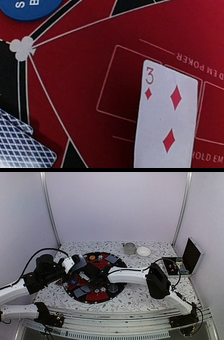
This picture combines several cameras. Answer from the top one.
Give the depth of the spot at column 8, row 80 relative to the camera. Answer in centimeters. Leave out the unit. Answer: 11.1
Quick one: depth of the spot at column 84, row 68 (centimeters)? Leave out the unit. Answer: 12.4
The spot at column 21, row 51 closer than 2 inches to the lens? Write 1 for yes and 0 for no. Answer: 0
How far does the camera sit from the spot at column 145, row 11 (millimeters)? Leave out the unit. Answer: 143
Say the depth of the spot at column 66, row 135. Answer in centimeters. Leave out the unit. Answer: 11.4
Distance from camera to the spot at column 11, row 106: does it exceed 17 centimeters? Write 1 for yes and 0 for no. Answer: 0
